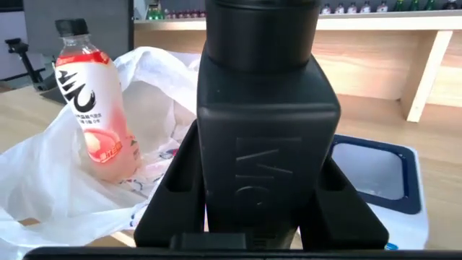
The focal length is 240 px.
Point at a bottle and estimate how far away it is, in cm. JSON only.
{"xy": [85, 71], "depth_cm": 26.0}
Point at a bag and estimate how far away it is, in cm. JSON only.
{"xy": [82, 208], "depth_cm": 26.5}
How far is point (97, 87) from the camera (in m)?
0.27
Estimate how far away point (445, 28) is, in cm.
35.7
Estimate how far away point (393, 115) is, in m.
0.47
